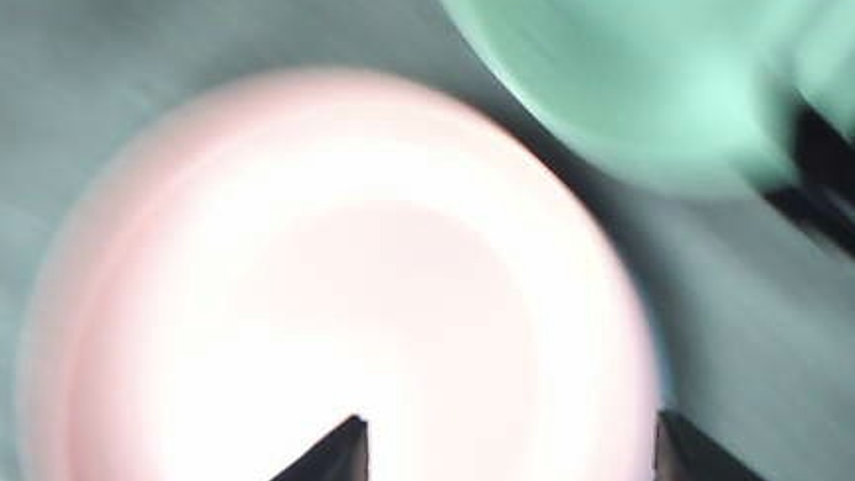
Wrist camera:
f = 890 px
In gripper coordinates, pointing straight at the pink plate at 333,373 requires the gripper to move down.
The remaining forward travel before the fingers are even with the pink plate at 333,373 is 0.167 metres.
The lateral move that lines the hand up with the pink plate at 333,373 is 0.061 metres left.
